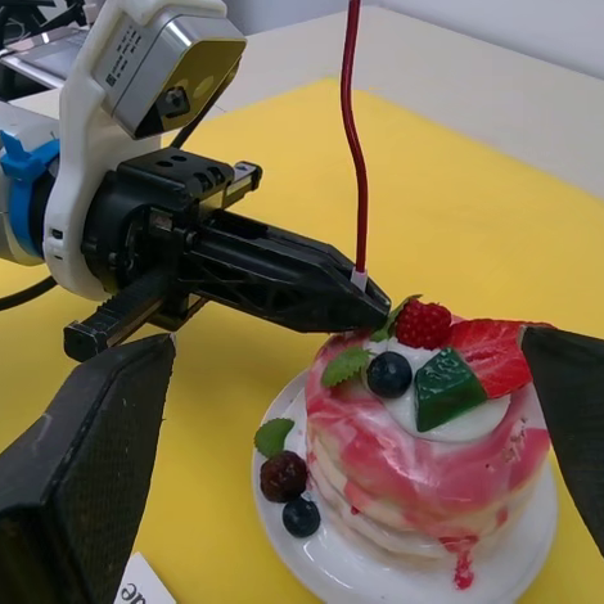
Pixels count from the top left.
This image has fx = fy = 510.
the cake, width
Measure in cm. Roughly is fine. Answer in JSON. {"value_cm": 8}
Is the cake nearer to the camera than the plate, or the other way round? Answer in JSON. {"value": "cake"}
